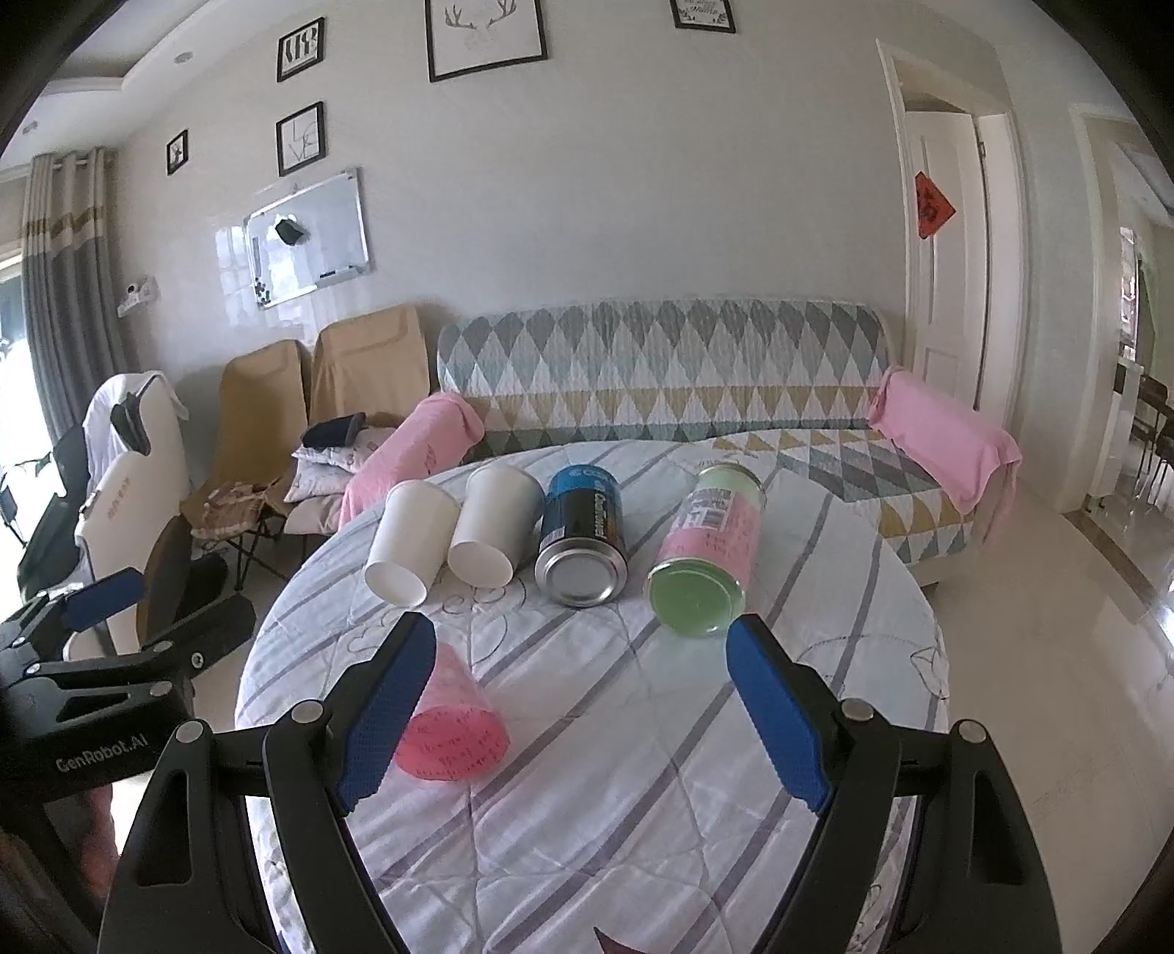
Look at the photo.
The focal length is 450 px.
Can you estimate how wide the pink-green canister near (698, 581) actually is?
(1) 2.9 cm
(2) 5.8 cm
(3) 24.2 cm
(4) 11.9 cm
-> 2
Depth estimate for the pink cup near (454, 740), please.
(1) 19.2 cm
(2) 38.6 cm
(3) 9.5 cm
-> 1
Can you tell me which is farther away, the cloth near (442, 428) or the pink-green canister near (698, 581)?
(1) the cloth
(2) the pink-green canister
-> 1
how far away is the white paper cup near (413, 534) from the camera in this shot
(1) 104.4 cm
(2) 32.8 cm
(3) 58.5 cm
-> 2
